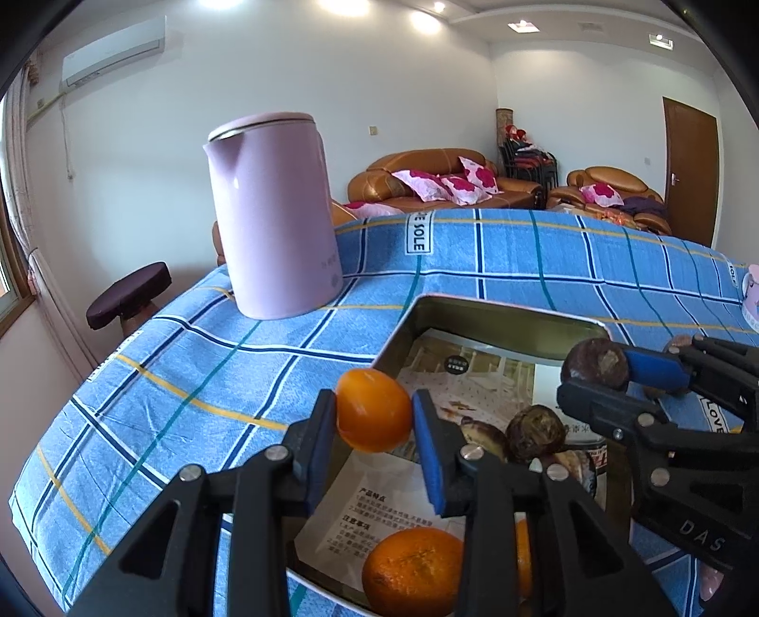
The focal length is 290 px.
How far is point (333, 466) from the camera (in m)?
0.148
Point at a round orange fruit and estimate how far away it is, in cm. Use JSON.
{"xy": [373, 403], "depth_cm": 11.2}
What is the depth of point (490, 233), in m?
0.333
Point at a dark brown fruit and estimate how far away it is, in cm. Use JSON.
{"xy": [597, 360], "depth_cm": 10.5}
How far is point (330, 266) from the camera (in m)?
0.321
